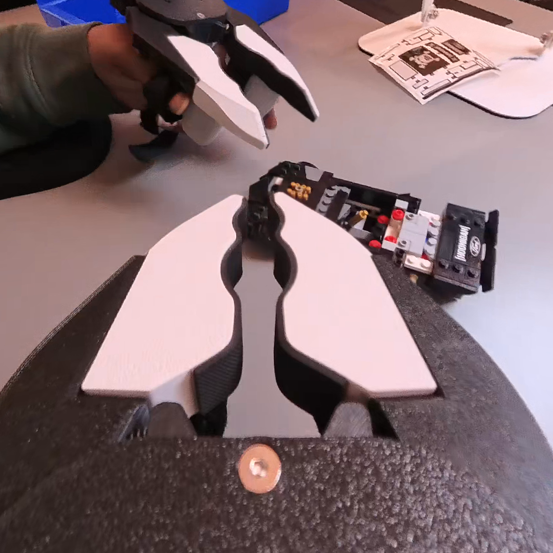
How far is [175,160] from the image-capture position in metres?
0.313

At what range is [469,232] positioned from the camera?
229 millimetres

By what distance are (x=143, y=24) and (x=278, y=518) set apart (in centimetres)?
25.3

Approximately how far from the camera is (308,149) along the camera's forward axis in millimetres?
315

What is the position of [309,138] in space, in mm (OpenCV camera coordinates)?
(31, -135, 323)

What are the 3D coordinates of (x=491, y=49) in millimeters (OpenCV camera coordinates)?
(247, -265, 382)

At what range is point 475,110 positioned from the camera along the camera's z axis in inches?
13.29

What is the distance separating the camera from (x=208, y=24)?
0.223 meters

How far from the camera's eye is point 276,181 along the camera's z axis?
25.3cm

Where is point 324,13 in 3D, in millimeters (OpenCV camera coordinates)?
(71, -390, 467)

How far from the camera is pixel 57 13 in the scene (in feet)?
1.269

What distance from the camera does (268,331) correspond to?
229mm

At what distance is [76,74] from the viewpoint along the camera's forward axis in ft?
0.845
